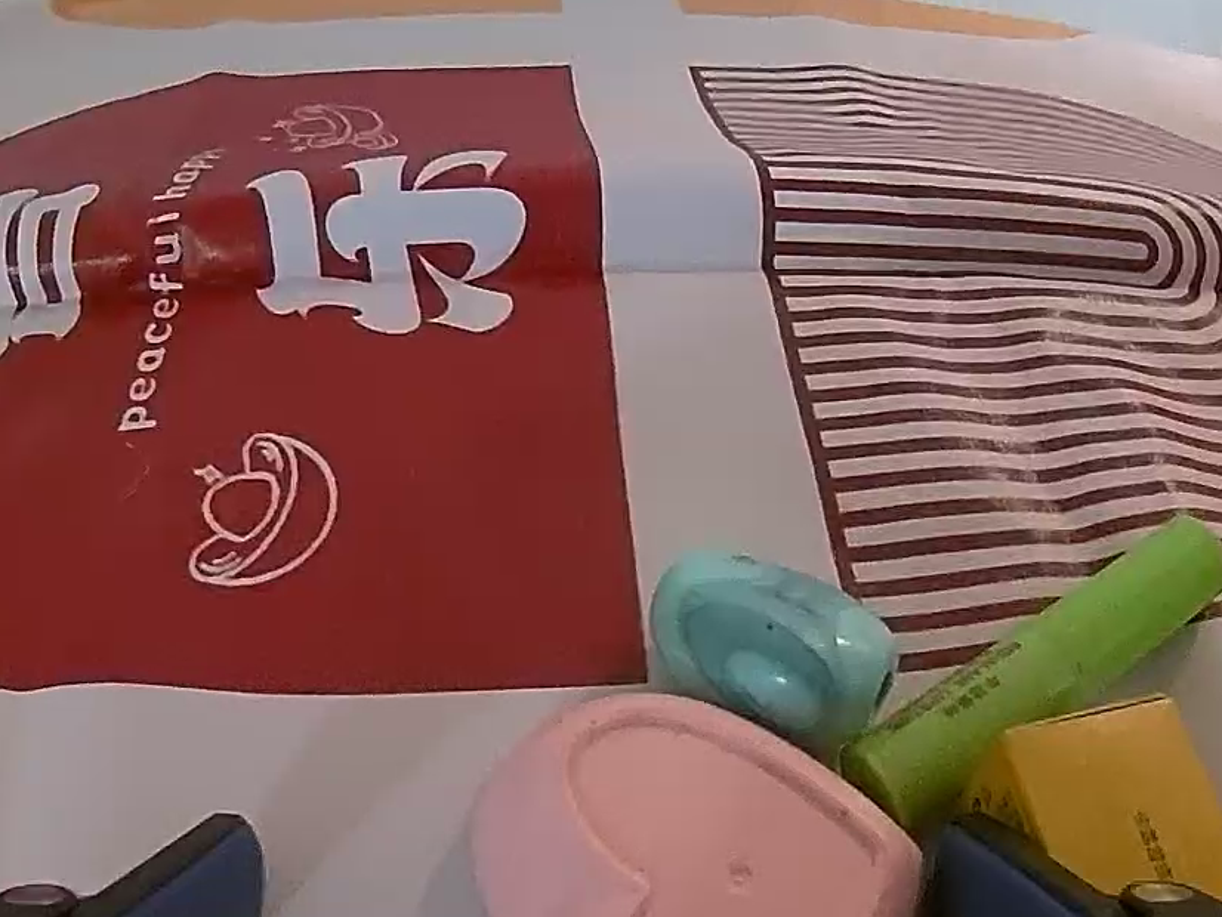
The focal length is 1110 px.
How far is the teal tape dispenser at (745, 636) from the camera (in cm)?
16.9
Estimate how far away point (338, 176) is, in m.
0.239
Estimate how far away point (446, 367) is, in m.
0.223
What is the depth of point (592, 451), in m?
0.211
